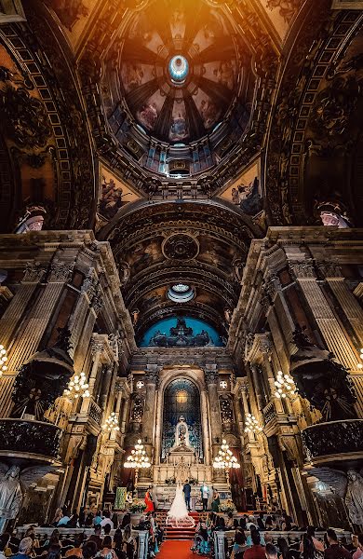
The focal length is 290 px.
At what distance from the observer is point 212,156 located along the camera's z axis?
18938 mm

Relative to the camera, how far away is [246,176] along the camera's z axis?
52.4 feet

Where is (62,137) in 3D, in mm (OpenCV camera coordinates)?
(-5705, -6823, 14156)

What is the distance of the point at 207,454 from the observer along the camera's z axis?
19.6m

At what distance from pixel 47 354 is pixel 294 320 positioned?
8451 millimetres

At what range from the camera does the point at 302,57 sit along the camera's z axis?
12289 mm

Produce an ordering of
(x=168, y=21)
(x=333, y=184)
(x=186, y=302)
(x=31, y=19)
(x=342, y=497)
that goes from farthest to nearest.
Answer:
(x=186, y=302) > (x=168, y=21) > (x=333, y=184) > (x=31, y=19) > (x=342, y=497)

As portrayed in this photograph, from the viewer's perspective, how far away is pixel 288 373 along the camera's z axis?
10.9 m

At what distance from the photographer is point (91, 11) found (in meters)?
12.2

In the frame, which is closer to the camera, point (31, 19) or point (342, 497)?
point (342, 497)

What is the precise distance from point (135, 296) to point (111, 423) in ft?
28.7

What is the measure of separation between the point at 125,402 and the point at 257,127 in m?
18.5

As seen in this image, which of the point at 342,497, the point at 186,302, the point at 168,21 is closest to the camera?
the point at 342,497

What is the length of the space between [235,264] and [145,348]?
401 inches

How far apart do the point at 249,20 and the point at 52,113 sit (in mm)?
9622

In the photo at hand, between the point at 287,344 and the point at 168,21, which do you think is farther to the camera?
the point at 168,21

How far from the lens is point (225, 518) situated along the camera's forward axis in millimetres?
11180

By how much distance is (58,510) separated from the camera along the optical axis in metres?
8.61

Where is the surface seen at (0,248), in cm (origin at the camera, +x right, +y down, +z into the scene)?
(-838, -144, 1363)

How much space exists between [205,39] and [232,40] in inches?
107

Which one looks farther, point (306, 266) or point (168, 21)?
point (168, 21)

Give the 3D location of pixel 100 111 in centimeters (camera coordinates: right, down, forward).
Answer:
(-392, -809, 1418)

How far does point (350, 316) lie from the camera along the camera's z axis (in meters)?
10.6
